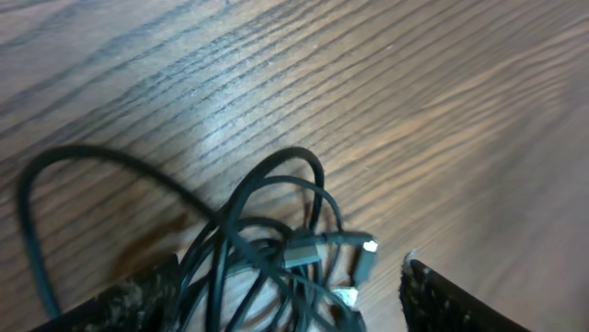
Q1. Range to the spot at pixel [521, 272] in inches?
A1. Around 11 in.

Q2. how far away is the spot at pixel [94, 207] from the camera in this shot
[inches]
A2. Around 5 in.

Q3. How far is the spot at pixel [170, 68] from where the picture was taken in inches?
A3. Around 6 in.

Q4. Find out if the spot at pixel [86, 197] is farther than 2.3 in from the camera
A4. Yes.

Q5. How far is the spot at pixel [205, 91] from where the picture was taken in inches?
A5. Around 6 in.

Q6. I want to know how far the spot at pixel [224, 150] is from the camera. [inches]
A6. Around 6 in.

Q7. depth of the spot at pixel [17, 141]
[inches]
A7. Around 5 in.

